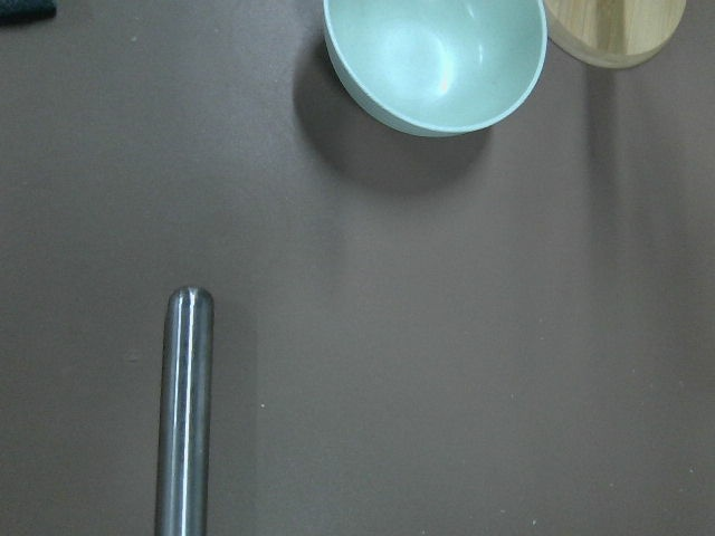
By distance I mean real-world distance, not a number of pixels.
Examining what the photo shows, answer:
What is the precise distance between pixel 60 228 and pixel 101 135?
0.055m

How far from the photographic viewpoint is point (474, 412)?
331mm

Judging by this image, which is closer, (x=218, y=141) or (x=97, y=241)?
(x=97, y=241)

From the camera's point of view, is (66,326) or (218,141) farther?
(218,141)

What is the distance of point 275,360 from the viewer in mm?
300

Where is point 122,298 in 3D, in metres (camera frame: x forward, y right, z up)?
(0.281, -0.129, -0.018)

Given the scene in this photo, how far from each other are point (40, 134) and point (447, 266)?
0.246 meters

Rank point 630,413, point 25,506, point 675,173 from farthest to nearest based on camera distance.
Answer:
1. point 675,173
2. point 630,413
3. point 25,506

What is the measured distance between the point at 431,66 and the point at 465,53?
0.91 inches

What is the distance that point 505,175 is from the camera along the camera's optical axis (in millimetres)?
351

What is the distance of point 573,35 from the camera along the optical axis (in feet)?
1.194

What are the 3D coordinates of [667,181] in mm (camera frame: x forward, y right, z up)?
(387, 232, 64)

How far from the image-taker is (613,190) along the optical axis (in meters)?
0.373

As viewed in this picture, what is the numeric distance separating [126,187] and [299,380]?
14.6cm

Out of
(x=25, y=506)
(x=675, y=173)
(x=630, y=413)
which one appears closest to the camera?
(x=25, y=506)

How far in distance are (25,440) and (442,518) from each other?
240 mm

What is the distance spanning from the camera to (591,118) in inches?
14.71

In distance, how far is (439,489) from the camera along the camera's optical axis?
32.0cm

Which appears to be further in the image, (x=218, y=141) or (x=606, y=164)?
(x=606, y=164)

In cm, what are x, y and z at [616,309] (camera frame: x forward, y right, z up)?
(36.6, 18.2, -3.1)

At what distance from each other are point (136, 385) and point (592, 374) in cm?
29.2

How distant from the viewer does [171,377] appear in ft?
0.881

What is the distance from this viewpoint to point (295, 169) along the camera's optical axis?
1.025ft
